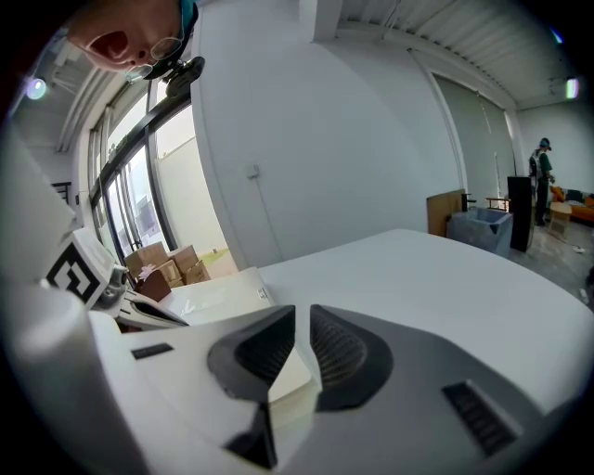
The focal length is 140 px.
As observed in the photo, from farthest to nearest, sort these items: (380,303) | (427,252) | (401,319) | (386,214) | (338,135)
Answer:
(386,214), (338,135), (427,252), (380,303), (401,319)

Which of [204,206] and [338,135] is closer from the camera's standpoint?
[338,135]

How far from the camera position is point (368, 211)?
956 millimetres

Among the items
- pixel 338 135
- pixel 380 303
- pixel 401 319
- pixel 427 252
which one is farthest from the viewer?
pixel 338 135

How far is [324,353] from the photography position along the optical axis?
80 mm

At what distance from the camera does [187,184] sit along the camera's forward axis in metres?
1.186

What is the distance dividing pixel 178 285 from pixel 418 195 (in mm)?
2016

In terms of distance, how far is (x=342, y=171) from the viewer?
88.9 centimetres

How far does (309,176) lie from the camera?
0.898 m

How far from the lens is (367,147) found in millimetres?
845

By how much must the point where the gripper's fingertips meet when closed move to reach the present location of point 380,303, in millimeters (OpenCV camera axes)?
(138, 60, 97)

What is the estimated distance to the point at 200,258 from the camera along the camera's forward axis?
139.3 cm

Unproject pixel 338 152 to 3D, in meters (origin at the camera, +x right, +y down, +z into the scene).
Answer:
(0.245, -0.576, 0.857)

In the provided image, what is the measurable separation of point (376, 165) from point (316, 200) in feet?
1.693

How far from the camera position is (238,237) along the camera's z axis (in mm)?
995

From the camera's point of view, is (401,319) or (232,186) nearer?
(401,319)

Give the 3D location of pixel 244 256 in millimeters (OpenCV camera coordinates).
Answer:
(-447, 153, 1030)

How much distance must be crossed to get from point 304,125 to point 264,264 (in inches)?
41.45

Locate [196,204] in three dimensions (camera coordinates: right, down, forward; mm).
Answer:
(-1110, -337, 1241)

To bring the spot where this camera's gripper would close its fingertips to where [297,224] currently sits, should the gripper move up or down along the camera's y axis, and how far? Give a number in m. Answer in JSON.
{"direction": "up", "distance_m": 0.136}

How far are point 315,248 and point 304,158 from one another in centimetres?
63.5

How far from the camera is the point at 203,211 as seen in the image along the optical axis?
1259 millimetres

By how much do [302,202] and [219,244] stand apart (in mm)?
1012

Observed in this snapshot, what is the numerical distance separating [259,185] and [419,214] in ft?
4.197

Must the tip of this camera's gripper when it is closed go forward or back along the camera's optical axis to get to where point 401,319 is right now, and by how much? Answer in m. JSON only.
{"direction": "forward", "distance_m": 0.053}

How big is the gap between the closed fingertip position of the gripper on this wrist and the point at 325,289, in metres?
0.200
